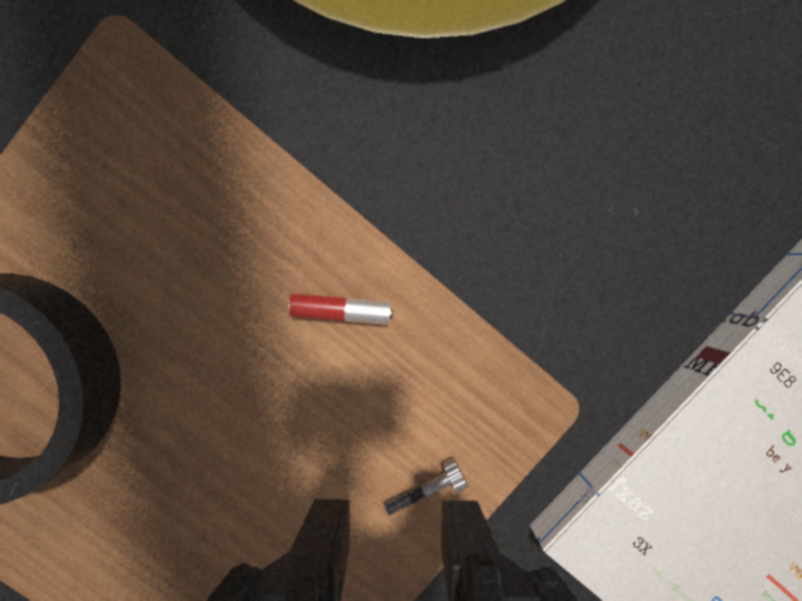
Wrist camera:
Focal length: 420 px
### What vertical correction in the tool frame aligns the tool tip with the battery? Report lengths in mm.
up 61mm

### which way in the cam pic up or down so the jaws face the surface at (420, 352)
up

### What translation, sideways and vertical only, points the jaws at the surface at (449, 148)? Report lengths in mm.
right 23mm, then up 131mm

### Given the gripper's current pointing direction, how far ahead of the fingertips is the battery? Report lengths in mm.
55mm

